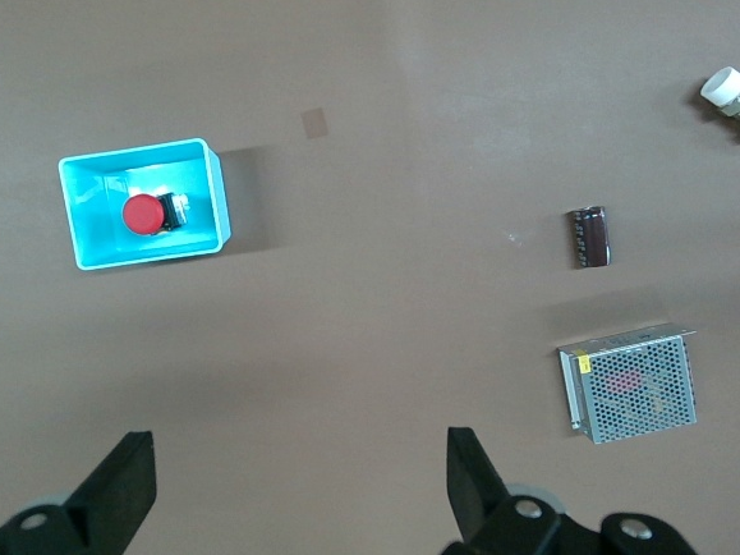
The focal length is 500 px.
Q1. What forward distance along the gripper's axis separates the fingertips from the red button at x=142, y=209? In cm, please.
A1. approx. 30.7 centimeters

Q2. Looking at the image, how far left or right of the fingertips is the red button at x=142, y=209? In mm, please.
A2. 171 millimeters to the left

